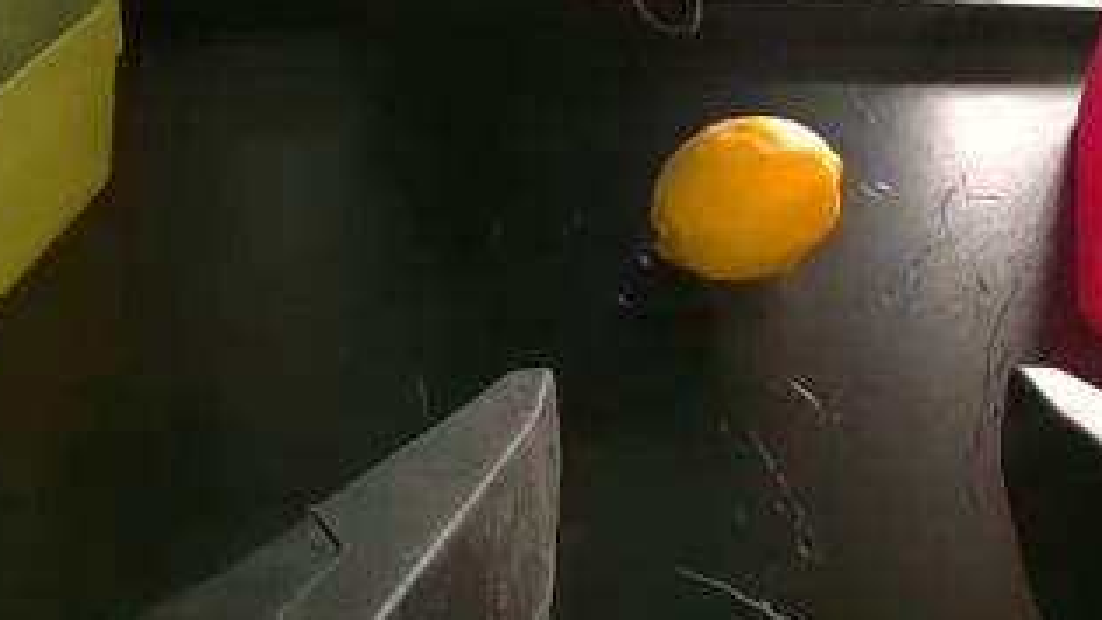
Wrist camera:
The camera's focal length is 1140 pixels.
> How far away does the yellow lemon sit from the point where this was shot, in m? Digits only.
0.348
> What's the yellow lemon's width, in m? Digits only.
0.057
